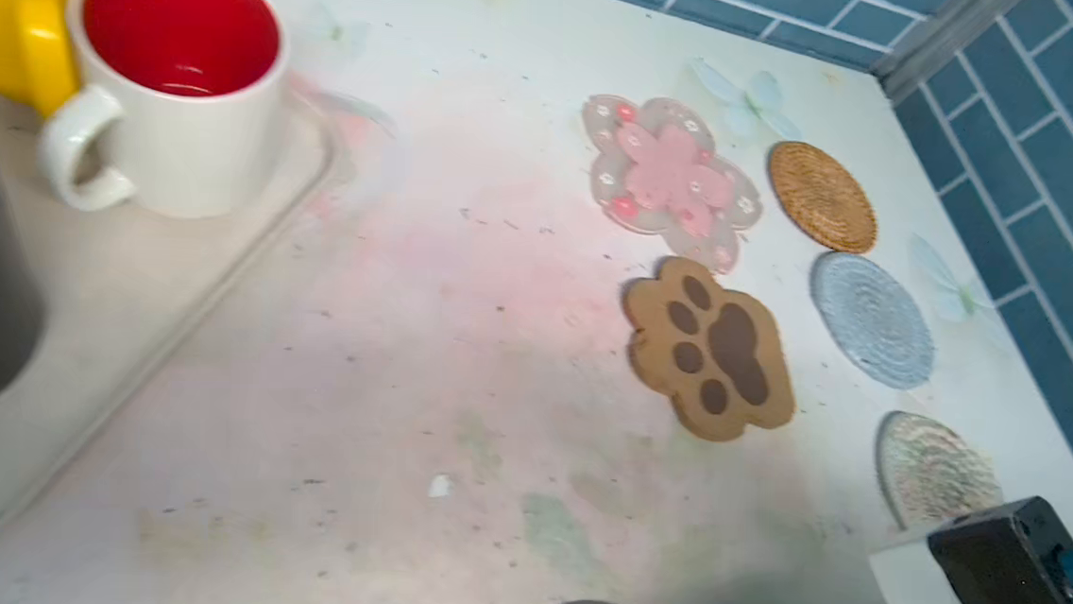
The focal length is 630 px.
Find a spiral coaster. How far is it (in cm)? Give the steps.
Location: (815, 186)
Opposite edges: (774, 147), (869, 249)
Span in pixels = sqrt((869 - 774)^2 + (249 - 147)^2) = 139 px
True span ≈ 11.3 cm
Distance from the camera = focal length * true span / span in pixels = 630 * 11.3 / 139 = 51.2 cm
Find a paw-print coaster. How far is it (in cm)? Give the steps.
Location: (708, 356)
Opposite edges: (684, 258), (727, 439)
Span in pixels = sqrt((727 - 684)^2 + (439 - 258)^2) = 186 px
True span ≈ 11.5 cm
Distance from the camera = focal length * true span / span in pixels = 630 * 11.5 / 186 = 39.0 cm
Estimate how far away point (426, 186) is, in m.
0.380
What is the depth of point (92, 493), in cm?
25.1
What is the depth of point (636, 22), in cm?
55.1
